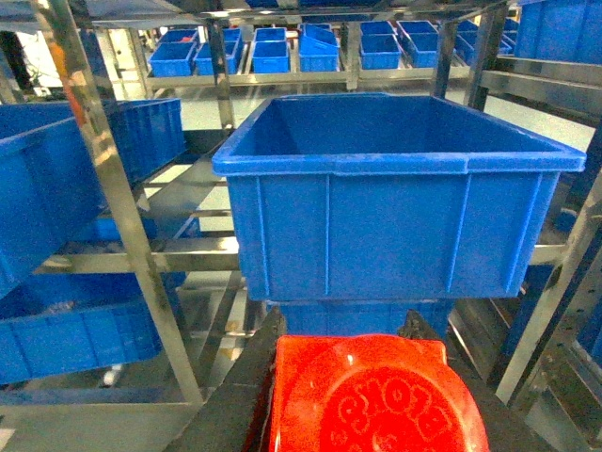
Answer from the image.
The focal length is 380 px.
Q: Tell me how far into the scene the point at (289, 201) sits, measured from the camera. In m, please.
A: 0.38 m
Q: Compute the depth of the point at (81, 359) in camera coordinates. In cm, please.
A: 88 cm
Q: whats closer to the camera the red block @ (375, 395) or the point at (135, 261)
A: The red block @ (375, 395)
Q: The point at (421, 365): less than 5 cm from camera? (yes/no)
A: No
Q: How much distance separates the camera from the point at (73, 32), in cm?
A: 41 cm
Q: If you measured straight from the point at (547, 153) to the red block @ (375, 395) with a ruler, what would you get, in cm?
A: 38 cm
